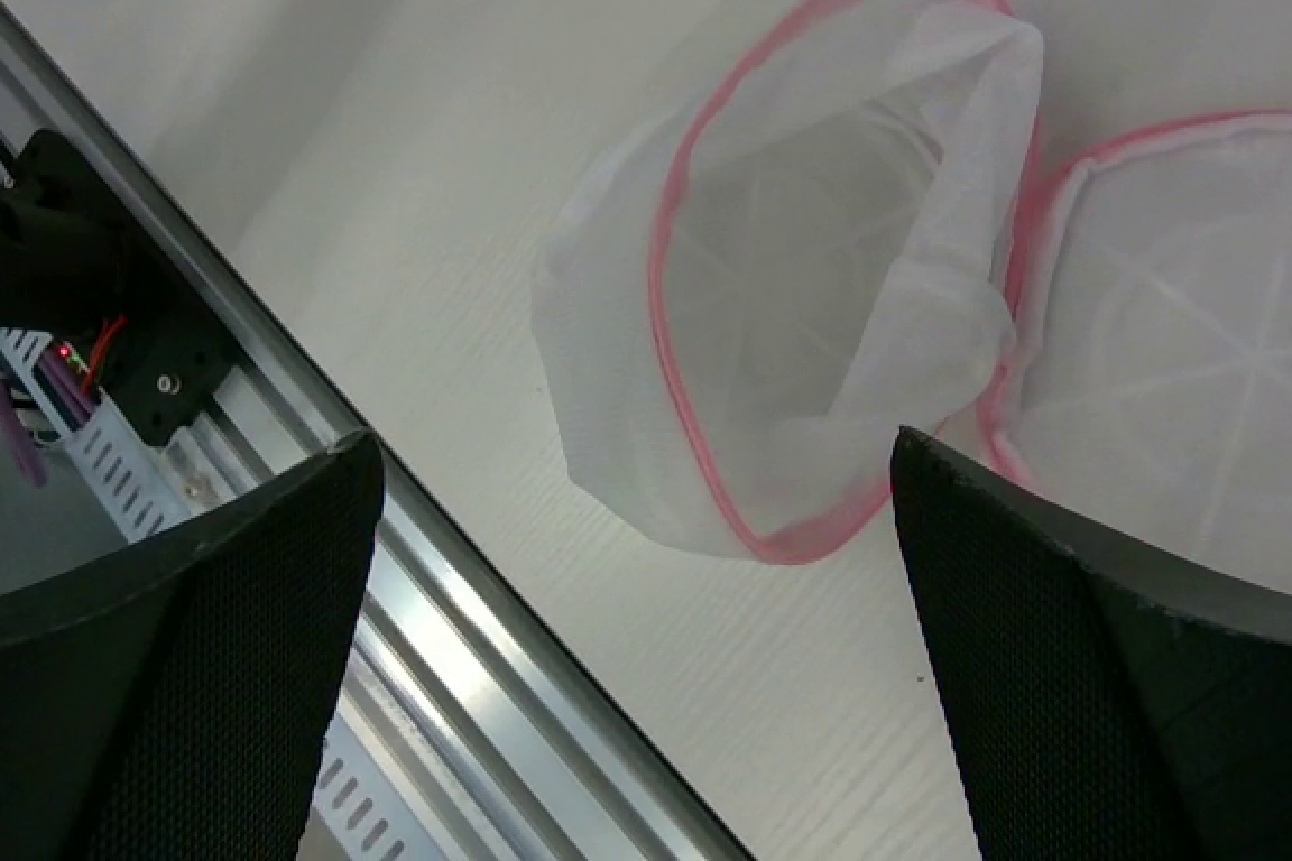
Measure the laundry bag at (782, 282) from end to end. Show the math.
Physical span ≈ 19.2 cm
Edges: (595, 493), (1016, 21)
Span in pixels = √((1016 − 595)² + (493 − 21)²) = 632 px
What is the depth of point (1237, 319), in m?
0.28
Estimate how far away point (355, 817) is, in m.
0.38
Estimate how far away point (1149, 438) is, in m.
0.29
